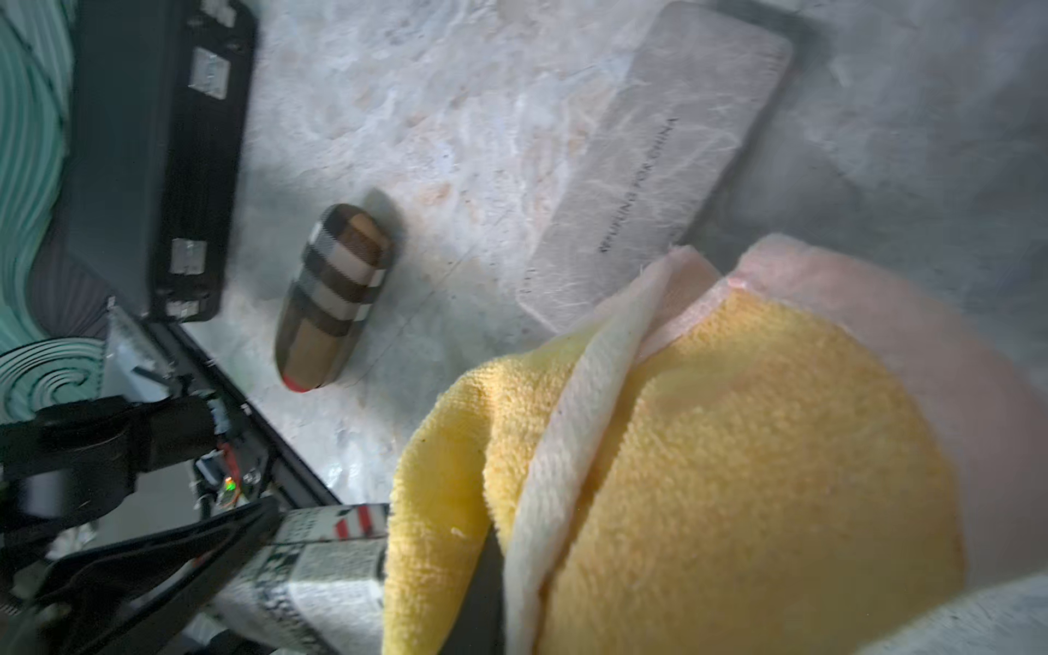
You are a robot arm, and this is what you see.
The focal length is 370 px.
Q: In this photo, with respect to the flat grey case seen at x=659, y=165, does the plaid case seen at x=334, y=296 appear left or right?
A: Left.
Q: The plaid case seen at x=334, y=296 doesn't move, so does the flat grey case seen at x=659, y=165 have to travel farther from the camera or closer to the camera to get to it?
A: Farther.
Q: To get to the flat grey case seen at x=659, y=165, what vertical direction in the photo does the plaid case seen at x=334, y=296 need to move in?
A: Up.
